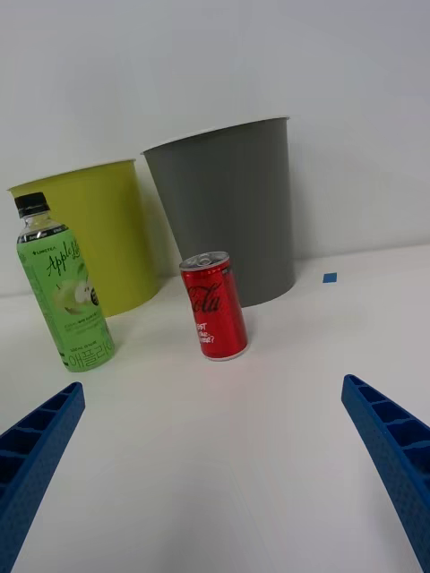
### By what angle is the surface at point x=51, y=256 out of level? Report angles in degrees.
around 88°

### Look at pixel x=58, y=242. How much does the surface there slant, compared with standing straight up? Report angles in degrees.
around 14°

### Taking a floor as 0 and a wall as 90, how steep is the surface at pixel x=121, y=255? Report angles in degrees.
around 86°

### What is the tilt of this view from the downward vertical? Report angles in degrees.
around 71°

